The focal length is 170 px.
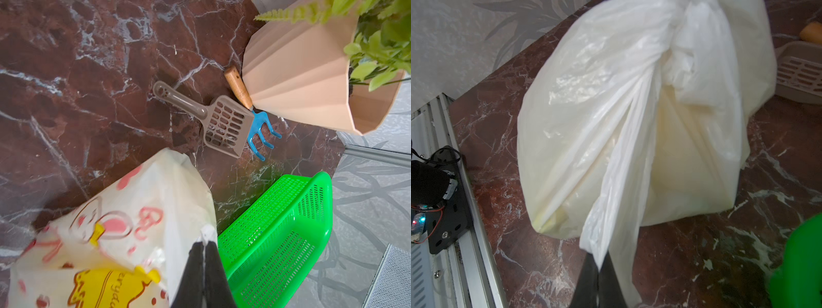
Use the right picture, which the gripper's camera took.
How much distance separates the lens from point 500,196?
271 mm

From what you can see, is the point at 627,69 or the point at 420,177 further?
the point at 420,177

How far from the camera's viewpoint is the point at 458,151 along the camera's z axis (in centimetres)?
33.2

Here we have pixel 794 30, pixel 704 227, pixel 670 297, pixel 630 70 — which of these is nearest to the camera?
pixel 630 70

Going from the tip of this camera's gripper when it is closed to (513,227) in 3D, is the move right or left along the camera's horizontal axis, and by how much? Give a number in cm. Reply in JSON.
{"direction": "left", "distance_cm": 14.7}

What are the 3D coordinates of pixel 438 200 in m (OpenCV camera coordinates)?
(-0.304, 0.074, 0.259)

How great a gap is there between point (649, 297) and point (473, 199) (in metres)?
0.307

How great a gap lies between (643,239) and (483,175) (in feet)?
0.981

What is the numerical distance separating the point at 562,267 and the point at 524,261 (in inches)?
2.25

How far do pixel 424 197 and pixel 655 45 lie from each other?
38.3 cm

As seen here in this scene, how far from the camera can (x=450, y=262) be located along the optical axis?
23.4 centimetres

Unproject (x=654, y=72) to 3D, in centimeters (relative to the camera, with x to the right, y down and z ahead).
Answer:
(1.5, -3.1, 7.4)

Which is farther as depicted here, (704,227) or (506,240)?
(506,240)

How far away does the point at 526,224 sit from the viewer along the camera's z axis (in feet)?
0.807

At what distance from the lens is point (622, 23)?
0.082m

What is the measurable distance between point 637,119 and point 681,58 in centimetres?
3.1

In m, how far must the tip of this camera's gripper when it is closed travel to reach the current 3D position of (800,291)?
0.143

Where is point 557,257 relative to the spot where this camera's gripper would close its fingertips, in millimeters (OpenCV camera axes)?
(-69, 77, 127)

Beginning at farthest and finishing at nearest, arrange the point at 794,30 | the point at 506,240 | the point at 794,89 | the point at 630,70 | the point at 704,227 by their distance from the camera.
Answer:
the point at 794,30
the point at 794,89
the point at 506,240
the point at 704,227
the point at 630,70

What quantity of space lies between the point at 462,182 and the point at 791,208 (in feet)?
1.613

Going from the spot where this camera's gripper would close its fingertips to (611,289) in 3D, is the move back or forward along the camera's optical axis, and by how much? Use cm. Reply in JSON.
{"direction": "back", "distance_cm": 3.1}

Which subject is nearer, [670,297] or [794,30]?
[670,297]

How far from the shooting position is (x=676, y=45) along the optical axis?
3.00 inches

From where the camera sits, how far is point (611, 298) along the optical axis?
0.060 metres

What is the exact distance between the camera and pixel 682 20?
0.076 meters

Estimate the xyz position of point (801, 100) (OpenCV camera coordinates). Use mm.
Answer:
(248, -68, 267)

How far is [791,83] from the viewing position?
286 millimetres
